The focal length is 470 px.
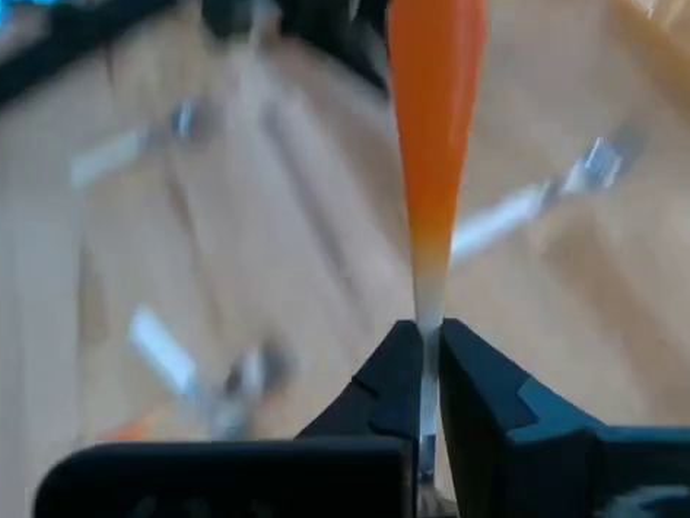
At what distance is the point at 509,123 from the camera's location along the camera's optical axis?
35.1cm

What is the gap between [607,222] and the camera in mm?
296

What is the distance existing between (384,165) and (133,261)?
0.227 metres

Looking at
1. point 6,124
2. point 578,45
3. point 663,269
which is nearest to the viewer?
point 663,269

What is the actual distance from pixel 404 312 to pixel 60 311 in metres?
0.298

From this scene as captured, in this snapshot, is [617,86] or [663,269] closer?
[663,269]

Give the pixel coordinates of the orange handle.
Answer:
(435, 158)

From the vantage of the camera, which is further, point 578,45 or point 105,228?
point 105,228

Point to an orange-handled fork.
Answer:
(435, 129)

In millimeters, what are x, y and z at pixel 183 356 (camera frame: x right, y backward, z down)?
(-119, -360, 72)

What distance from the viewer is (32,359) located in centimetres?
40.5

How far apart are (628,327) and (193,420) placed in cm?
29.0

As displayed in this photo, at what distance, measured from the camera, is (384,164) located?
373 mm

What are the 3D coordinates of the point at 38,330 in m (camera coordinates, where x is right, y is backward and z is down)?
(-0.256, -0.417, 0.060)

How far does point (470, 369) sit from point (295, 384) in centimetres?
26.0

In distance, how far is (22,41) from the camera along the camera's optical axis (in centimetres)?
59.6

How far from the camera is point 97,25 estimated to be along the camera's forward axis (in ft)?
1.806

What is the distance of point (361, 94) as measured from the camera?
1.350 feet

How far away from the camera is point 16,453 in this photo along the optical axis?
37.2 centimetres
